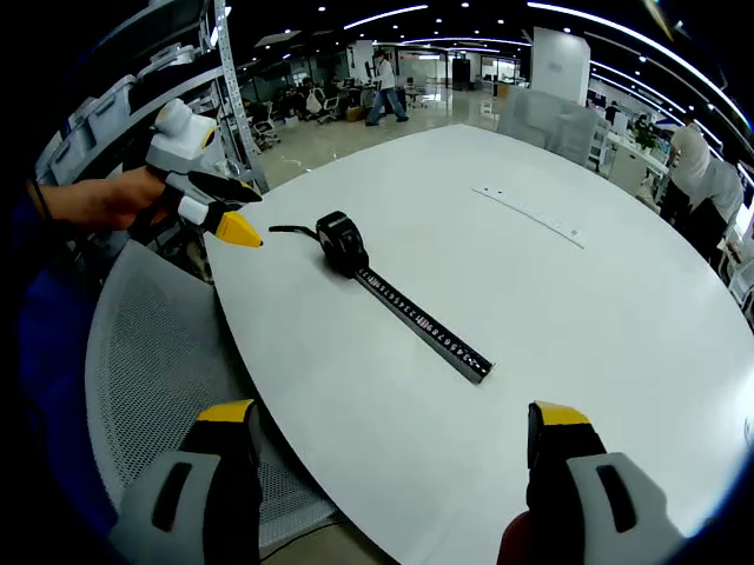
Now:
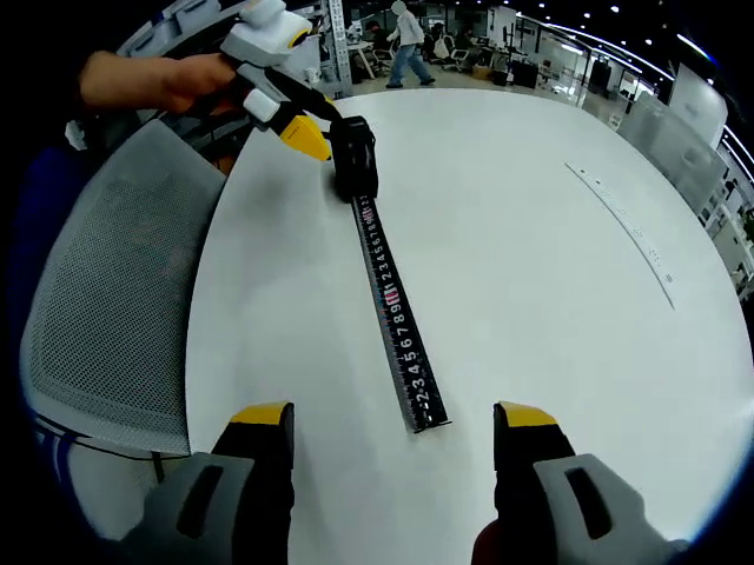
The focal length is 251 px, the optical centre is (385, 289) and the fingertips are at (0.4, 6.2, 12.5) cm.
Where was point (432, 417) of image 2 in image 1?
[484, 369]
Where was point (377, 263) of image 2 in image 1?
[402, 308]
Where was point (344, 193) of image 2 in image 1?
[346, 273]
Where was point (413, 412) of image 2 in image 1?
[473, 370]
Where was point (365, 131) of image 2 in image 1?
[349, 224]
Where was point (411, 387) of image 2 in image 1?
[464, 360]
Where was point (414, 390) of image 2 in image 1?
[466, 361]
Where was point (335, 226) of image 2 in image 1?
[355, 300]
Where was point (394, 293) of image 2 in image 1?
[423, 320]
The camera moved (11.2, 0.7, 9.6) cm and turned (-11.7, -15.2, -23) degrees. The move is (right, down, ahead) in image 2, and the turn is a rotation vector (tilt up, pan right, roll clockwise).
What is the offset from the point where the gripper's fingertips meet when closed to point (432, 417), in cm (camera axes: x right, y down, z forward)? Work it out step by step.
Same point in image 1: (484, 369)
Lens distortion: too large to triangulate
Depth ≈ 14.1 cm
Right of the camera ≈ 3.0 cm
Down from the camera ≈ 8.0 cm
From the fingertips = (right, down, depth) − fingertips = (3.0, 8.0, 14.1) − (0.4, 6.2, 12.5) = (2.6, 1.8, 1.6) cm
Between the fingers? no
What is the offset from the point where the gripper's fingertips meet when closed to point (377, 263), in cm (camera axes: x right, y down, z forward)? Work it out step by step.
Same point in image 1: (402, 308)
Lens distortion: small
Without the rotation = (402, 308) rotated by (11.7, 15.2, 23) degrees = (471, 277)
Parallax in x = 471 − 377 = 94 px
Pixels from centre = 471 − 385 = 86 px
Depth = (focal length × move right − pixels from centre × move ahead) / parallax = (251 × 11.2 − 86 × 9.6) / 94 = (2811.2 − 825.6) / 94 = 1985.6 / 94 = 21.1 cm
Right of the camera = (x − centre x) × depth / focal length = (377 − 385) × 21.1 / 251 = -0.7 cm
Down from the camera = (y − centre y) × depth / focal length = (263 − 289) × 21.1 / 251 = -2.2 cm
From the fingertips = (right, down, depth) − fingertips = (-0.7, -2.2, 21.1) − (0.4, 6.2, 12.5) = (-1.1, -8.4, 8.6) cm
Between the fingers? no
